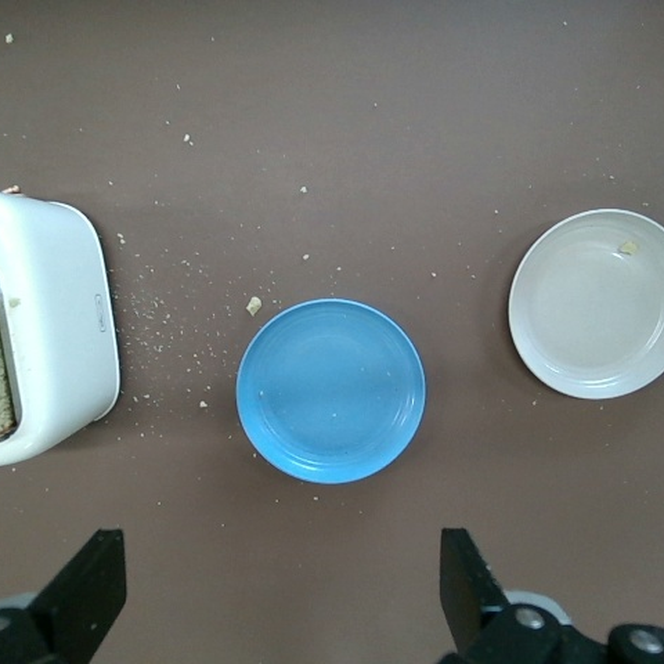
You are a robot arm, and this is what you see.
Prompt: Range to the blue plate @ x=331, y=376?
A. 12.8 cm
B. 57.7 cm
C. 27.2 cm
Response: B

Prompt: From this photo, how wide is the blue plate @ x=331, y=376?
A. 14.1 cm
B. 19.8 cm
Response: B

